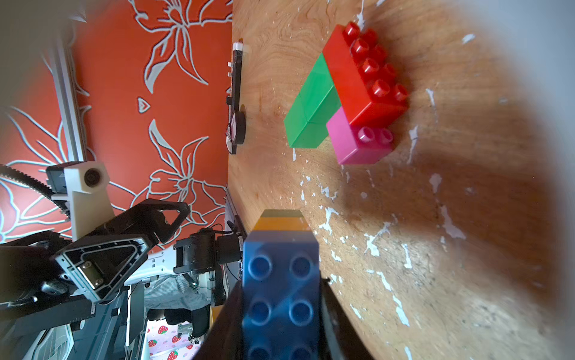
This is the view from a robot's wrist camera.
Q1. From where this photo was taken, how far away is the blue lego brick at (280, 324)?
A1. Estimated at 2.6 inches.

Q2. Next, the distance between the long red studded plastic brick at (374, 99) and the blue lego brick at (280, 324).
A2. The distance is about 4.4 inches.

Q3. Longest visible extent of the long red studded plastic brick at (374, 99)?
A3. Looks like 2.7 inches.

